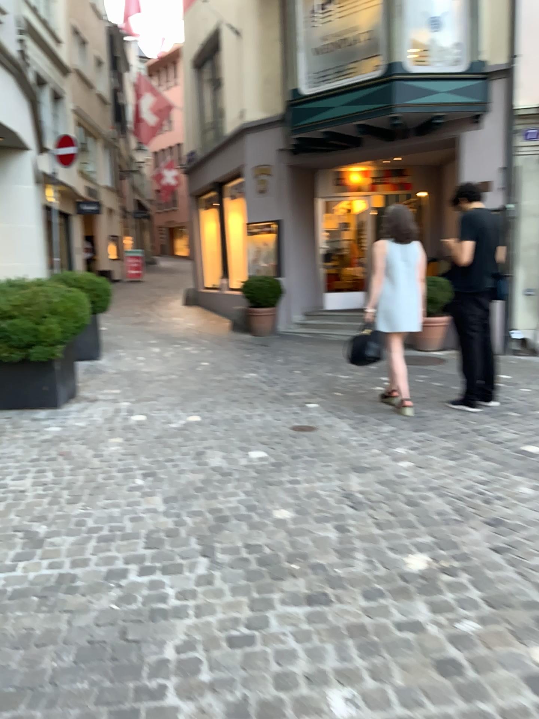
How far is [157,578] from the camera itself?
245cm

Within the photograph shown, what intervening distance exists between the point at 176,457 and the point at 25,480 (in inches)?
36.4

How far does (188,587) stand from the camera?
7.82ft

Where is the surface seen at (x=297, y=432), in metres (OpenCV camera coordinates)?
(0.22, 0.61, 4.52)

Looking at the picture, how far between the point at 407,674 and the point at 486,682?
234mm

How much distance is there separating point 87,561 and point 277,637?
38.7 inches

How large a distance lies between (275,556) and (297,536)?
219mm

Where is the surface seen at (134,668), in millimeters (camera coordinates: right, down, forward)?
(-423, 1002, 1904)

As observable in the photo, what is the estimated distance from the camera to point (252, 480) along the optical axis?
355 centimetres

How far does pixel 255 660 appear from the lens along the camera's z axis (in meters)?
1.94

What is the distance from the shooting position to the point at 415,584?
7.84 feet

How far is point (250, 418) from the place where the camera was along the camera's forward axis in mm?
4902

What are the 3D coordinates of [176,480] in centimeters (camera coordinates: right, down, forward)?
(-54, 76, 354)

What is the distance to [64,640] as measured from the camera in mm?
2059

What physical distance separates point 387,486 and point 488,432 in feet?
4.71

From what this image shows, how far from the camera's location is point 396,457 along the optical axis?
3.93 m

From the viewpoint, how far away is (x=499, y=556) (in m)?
2.61
